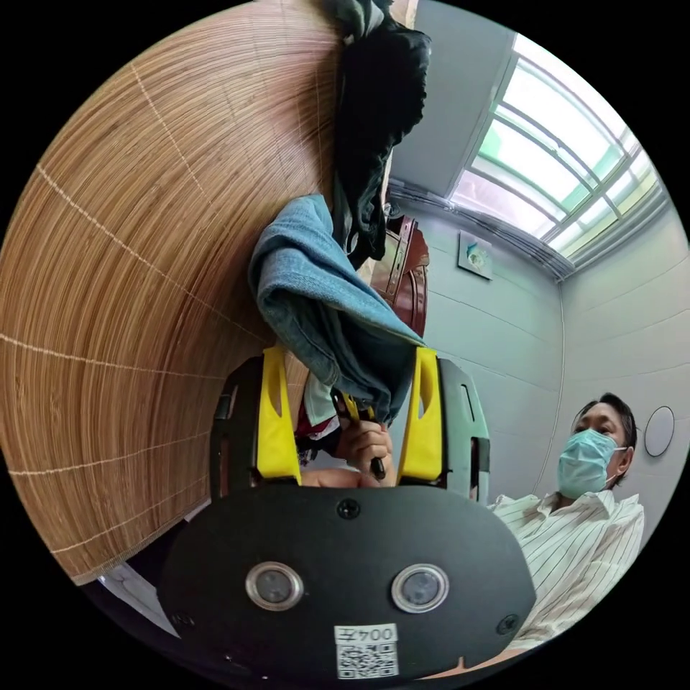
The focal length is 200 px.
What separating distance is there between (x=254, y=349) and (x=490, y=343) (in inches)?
100.26

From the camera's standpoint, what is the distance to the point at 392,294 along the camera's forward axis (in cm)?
195.7

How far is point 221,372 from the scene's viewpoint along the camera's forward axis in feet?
0.83

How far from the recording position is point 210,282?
0.606ft

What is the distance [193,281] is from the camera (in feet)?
0.52

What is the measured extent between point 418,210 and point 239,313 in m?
2.96

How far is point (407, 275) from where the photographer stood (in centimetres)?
214.3

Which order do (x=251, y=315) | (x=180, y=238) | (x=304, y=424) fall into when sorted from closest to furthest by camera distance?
1. (x=180, y=238)
2. (x=251, y=315)
3. (x=304, y=424)

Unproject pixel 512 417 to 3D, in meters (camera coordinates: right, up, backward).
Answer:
(2.040, -0.825, -1.939)

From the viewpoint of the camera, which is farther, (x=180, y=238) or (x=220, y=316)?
(x=220, y=316)

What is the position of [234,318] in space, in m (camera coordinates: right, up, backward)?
(-0.157, 0.046, -0.255)

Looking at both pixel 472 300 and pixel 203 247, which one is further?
pixel 472 300

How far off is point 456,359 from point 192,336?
7.577ft

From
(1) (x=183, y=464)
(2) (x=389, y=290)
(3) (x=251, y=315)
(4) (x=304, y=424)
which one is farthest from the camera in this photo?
(2) (x=389, y=290)

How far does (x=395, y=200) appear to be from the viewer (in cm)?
221.6

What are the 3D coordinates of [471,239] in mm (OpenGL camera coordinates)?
(1678, 1512, -2207)

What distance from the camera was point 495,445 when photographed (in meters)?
1.90

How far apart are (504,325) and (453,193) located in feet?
5.82

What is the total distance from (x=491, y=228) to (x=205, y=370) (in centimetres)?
347.7

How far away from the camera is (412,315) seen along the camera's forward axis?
207.5 centimetres

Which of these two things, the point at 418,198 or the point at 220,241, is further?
the point at 418,198

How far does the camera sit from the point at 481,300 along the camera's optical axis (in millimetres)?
2134

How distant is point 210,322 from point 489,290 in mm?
2870
